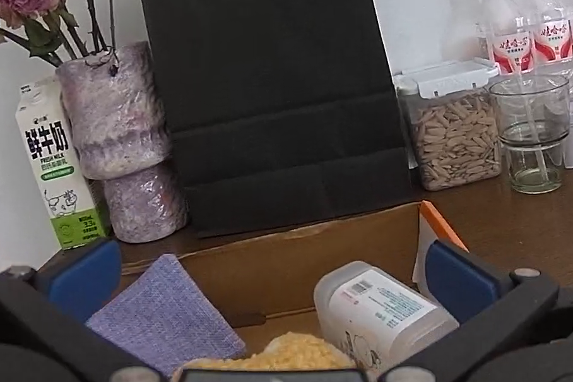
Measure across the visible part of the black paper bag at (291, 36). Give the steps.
Physical size ≈ 24.9 cm
Edges: (154, 68), (376, 17)
Size in pixels = √((376 - 154)² + (68 - 17)²) = 228 px
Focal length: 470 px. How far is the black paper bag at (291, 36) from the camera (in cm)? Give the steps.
Depth = focal length · physical size / size in pixels = 470 · 24.9 / 228 = 51.3 cm
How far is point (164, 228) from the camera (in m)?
0.574
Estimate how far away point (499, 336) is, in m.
0.064
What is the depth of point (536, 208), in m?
0.400
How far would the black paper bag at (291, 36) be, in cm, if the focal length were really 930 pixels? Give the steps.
Depth = focal length · physical size / size in pixels = 930 · 24.9 / 228 = 101.6 cm
